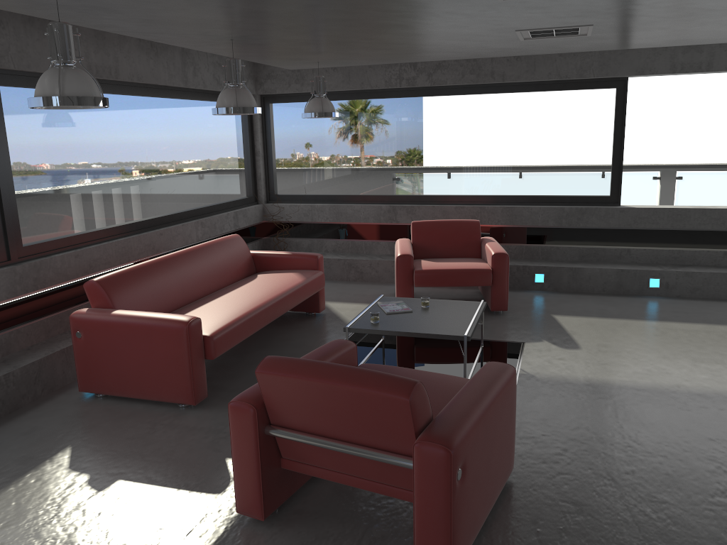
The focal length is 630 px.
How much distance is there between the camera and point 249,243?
8555 mm

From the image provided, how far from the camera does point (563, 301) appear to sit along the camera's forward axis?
706cm

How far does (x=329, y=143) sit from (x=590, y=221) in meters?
3.54

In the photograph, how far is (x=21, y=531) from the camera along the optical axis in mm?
3164

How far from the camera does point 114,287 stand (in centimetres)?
484

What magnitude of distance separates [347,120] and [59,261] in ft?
14.3

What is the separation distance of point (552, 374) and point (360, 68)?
485cm

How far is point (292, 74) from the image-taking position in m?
8.35

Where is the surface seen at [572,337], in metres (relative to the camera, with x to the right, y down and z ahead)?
(1.94, 0.60, 5.86)

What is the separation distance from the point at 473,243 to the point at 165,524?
16.1 feet

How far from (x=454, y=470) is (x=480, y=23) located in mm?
3210

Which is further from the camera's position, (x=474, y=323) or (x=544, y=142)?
(x=544, y=142)

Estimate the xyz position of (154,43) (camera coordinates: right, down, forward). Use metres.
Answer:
(-2.14, -2.34, 6.43)

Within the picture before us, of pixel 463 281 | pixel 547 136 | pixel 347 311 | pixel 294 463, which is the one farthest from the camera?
pixel 547 136

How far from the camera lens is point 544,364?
5.21 metres

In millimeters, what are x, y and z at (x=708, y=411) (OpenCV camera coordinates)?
(2337, 946, 4268)

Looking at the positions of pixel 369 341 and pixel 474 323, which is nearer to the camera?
pixel 474 323

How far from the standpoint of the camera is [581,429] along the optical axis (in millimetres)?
4066

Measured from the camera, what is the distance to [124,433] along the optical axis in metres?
4.18

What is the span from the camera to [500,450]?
318cm

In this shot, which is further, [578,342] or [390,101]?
[390,101]

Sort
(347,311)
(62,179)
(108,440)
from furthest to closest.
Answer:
(347,311) > (62,179) > (108,440)

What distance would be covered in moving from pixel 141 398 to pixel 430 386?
230 centimetres
